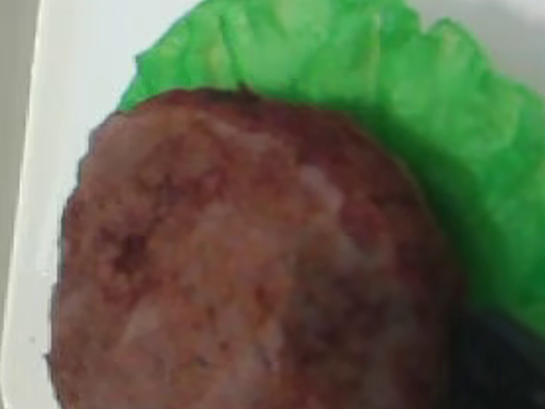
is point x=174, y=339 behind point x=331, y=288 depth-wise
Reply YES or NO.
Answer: YES
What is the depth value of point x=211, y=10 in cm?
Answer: 19.1
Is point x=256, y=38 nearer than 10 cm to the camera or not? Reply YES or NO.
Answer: NO
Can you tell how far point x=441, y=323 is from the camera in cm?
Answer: 15.2
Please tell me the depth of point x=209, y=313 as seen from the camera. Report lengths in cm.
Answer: 17.2
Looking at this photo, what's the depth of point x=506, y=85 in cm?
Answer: 15.4
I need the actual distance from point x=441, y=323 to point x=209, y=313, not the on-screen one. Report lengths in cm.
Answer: 4.2
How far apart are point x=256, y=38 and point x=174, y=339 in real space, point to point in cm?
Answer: 6.0
